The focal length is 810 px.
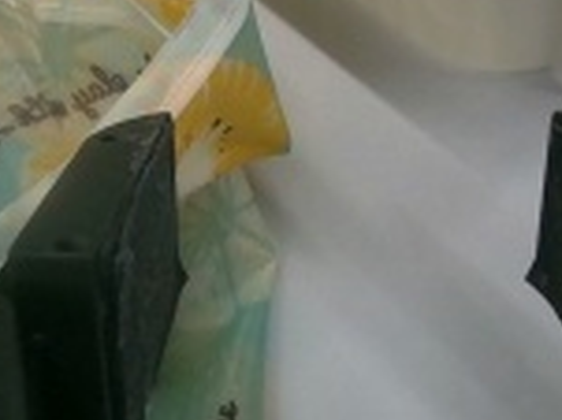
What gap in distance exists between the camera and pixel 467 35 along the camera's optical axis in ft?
0.48

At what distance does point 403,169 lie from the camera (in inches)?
6.19

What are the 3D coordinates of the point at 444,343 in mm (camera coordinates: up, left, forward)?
(-23, -28, 141)

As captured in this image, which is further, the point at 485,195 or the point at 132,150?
the point at 485,195

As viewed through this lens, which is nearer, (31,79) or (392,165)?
(31,79)

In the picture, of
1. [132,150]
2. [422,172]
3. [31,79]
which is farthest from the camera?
[422,172]

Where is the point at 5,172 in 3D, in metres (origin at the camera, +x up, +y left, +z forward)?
(0.006, 0.041, 0.121)

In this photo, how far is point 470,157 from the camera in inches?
6.07

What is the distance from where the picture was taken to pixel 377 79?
0.17 meters

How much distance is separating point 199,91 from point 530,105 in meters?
0.07

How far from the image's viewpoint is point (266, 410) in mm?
144

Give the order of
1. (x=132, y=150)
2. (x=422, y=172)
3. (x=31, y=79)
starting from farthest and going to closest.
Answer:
(x=422, y=172)
(x=31, y=79)
(x=132, y=150)

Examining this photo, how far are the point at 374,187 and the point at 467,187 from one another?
0.02m

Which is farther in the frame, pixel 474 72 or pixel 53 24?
pixel 474 72

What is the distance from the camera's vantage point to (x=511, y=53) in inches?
5.81

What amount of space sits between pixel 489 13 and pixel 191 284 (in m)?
0.07

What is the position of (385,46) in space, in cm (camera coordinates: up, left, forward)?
(3.5, -2.2, 17.1)

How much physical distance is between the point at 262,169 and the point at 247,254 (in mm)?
22

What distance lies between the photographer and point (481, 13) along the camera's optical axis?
138mm

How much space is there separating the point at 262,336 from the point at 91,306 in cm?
8.2

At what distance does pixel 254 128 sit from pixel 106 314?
61 millimetres

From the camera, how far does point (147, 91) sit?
4.45 inches

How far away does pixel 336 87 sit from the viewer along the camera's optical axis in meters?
0.17
